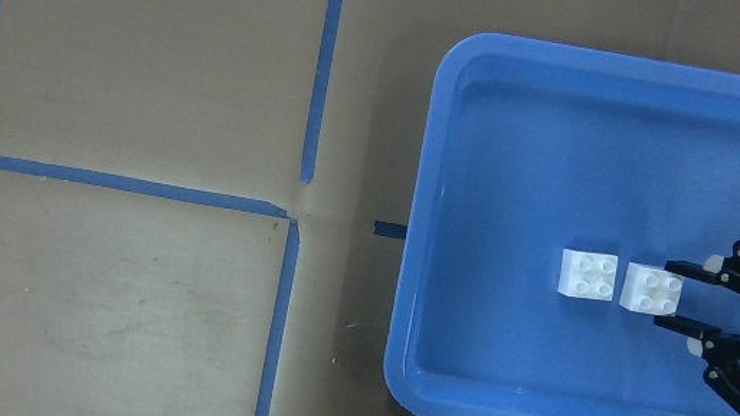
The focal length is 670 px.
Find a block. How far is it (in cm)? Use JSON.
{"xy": [588, 272], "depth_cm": 46.5}
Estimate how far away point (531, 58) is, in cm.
44.4
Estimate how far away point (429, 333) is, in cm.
49.0
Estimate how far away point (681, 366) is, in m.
0.489
